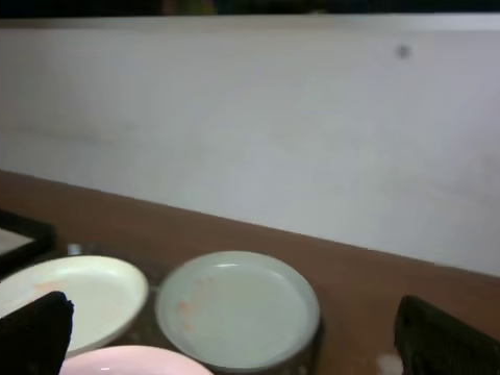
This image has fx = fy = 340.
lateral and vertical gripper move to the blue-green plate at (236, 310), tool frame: Right 0.5 cm and down 24.5 cm.
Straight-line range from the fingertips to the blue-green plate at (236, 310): 34.8 cm.
